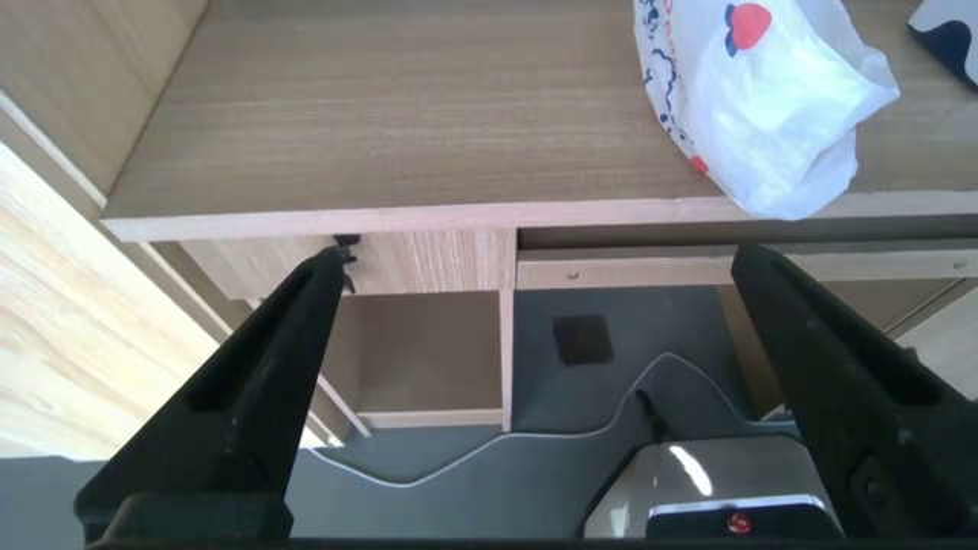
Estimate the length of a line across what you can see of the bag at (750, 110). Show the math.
Actual span ≈ 14.6 cm
Edge pixels: (656, 110), (876, 110)
Span in pixels = 876 - 656 = 220 px
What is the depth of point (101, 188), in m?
0.39
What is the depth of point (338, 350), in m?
0.86
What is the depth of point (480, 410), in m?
0.92
